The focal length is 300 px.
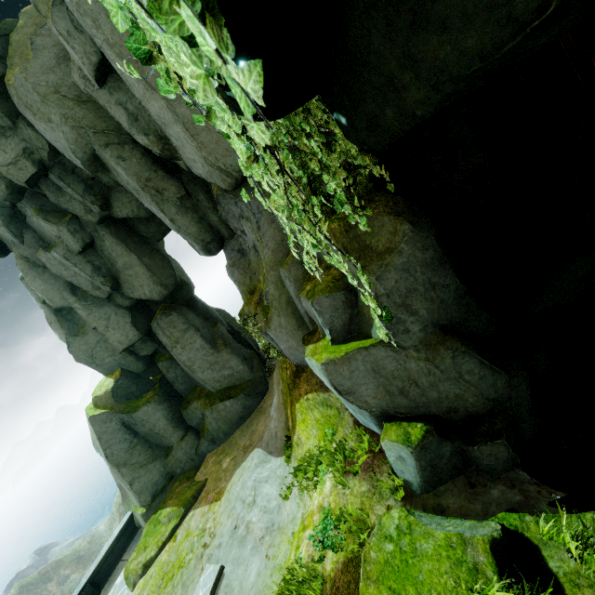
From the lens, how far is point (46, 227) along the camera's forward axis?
13.0 meters

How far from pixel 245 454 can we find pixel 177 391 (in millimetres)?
6924

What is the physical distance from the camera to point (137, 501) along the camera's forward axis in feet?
47.2

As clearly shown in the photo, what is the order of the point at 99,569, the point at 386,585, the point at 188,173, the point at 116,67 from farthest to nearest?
the point at 99,569
the point at 188,173
the point at 116,67
the point at 386,585

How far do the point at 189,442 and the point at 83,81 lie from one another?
15.2m

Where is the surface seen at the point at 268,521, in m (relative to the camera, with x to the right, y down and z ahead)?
(-0.86, 6.55, 8.72)

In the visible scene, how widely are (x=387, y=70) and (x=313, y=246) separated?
5.33ft

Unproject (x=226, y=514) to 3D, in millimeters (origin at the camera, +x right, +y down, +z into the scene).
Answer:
(-2437, 7439, 10195)

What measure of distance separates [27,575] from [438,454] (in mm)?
72404

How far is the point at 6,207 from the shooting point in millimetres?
13523

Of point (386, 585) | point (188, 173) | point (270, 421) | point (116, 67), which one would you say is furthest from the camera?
point (270, 421)

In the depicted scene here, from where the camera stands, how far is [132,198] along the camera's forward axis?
12.1 m

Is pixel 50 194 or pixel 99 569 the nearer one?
pixel 50 194

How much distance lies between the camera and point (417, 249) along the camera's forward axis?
479 cm

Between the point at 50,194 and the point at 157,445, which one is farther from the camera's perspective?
the point at 157,445

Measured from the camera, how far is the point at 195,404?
616 inches

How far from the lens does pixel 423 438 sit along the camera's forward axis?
16.5 ft

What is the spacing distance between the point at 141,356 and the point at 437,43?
1849 cm

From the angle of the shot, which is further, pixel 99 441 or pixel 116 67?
pixel 99 441

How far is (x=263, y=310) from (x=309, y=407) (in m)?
3.31

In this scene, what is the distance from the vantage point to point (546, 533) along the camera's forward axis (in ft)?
11.0

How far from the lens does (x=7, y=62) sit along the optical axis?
355 inches

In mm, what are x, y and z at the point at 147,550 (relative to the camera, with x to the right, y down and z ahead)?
(-5851, 9873, 11594)
